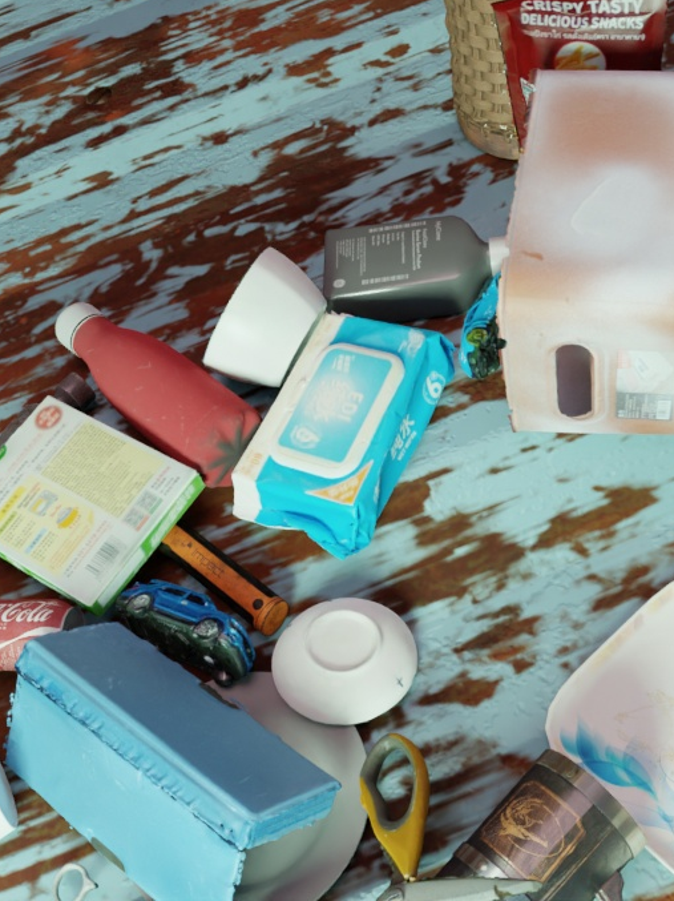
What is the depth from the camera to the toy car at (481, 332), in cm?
100.5
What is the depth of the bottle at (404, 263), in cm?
105.5
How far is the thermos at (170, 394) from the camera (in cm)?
102.6
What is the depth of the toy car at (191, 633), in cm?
88.6
